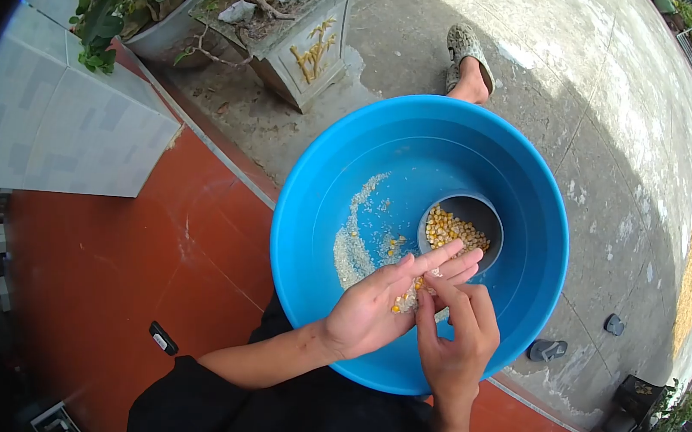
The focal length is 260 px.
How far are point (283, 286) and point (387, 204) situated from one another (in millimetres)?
215

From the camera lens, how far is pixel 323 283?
398 millimetres

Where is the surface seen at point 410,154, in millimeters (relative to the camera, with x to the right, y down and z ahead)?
(103, -100, 410)

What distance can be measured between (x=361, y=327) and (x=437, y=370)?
0.305 feet

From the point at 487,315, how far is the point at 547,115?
1053 mm

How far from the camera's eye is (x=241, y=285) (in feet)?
1.88

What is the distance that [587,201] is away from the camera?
805mm

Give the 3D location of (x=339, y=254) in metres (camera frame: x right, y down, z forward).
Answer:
(-0.011, 0.064, 0.440)

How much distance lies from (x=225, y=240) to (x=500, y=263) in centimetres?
57.2

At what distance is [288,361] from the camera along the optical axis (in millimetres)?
273

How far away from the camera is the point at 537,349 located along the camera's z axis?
2.592 feet

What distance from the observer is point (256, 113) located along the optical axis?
2.801ft

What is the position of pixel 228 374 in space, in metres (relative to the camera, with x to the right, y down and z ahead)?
(-0.161, 0.210, 0.280)

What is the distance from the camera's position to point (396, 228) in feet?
1.40

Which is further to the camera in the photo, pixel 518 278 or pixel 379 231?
pixel 379 231

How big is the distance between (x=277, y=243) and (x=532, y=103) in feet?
3.59

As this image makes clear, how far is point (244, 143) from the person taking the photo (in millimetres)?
853

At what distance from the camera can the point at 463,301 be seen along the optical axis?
0.22 meters

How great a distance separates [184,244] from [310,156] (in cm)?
47.2
